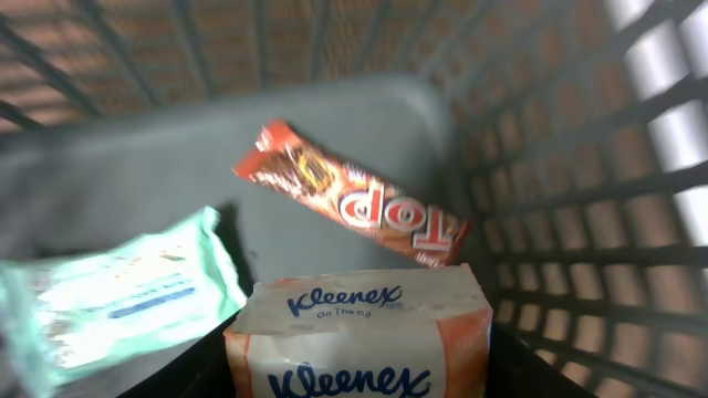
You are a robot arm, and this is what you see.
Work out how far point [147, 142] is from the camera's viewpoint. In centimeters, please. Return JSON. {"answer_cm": 25.1}
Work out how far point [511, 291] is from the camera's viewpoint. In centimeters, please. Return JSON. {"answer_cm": 27.1}
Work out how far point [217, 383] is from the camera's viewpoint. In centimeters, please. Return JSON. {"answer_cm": 7.0}
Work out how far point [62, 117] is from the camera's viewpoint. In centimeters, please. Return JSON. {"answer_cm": 22.1}
